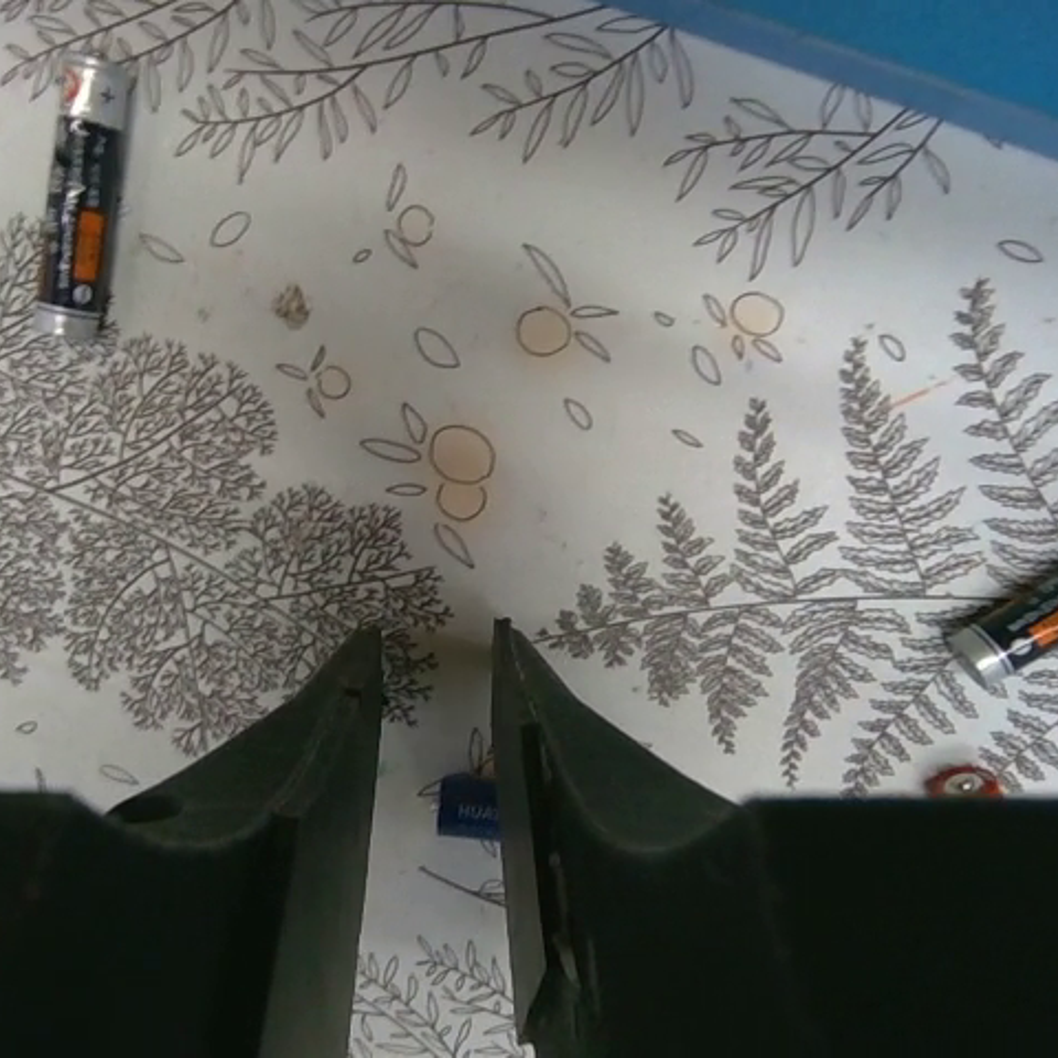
**Question:** What would the battery at 87,159 measure tip to tip?
**Answer:** About 42 millimeters.

**Question:** Please tell me the depth of the battery at 87,159 as seen from the camera.
**Answer:** The camera is 132 millimeters from the battery at 87,159.

